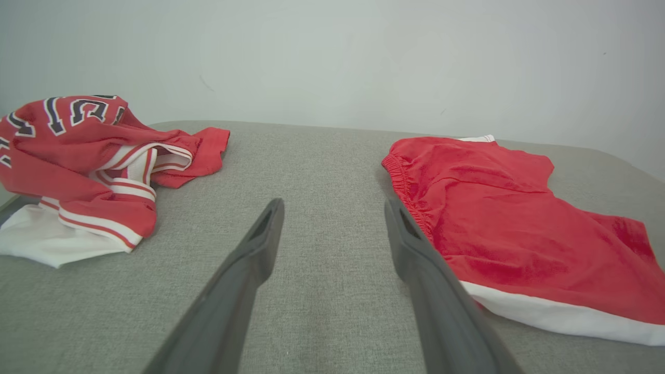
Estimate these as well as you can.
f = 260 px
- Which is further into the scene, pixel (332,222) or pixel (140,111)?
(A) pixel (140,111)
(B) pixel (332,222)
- A
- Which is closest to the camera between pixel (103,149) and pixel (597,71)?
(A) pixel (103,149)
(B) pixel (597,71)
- A
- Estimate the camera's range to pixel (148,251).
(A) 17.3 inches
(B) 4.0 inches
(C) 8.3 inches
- C
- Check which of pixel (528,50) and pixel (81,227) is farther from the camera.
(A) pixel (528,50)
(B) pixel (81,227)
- A
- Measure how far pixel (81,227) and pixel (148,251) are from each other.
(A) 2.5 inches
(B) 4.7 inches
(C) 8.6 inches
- A
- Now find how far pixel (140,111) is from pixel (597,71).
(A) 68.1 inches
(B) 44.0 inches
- B
